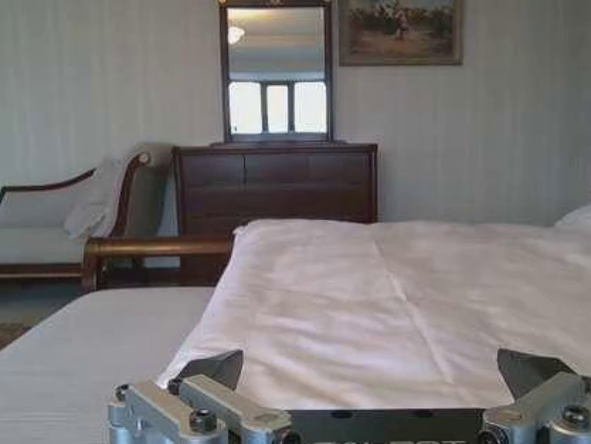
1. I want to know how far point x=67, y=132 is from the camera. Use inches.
143.9 in
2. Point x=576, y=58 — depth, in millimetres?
3561 mm
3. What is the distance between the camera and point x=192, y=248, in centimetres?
177.2 cm
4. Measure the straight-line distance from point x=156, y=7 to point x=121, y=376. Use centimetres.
303.3 cm
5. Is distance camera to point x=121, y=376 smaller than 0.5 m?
No
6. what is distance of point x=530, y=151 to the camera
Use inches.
143.0 in
